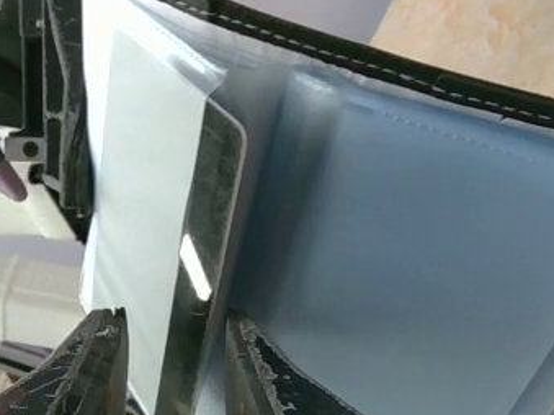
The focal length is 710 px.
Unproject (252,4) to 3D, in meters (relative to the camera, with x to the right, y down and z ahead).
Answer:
(-0.028, -0.215, 0.756)

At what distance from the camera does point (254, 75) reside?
0.125 meters

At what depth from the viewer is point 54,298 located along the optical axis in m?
0.493

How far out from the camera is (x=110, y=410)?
11.0 cm

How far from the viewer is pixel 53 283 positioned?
19.72 inches

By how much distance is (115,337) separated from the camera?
12.0cm

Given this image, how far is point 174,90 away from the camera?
131mm

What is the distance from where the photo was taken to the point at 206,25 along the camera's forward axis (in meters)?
0.126

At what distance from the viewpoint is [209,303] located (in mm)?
144

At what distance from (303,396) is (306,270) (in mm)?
50

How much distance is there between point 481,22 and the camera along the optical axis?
57.5 cm

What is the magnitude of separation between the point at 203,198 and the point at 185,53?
0.027m

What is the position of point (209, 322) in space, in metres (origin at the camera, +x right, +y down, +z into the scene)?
(-0.014, 0.024, 0.146)

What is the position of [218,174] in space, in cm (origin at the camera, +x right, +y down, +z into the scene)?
(-1.1, -0.6, 13.0)
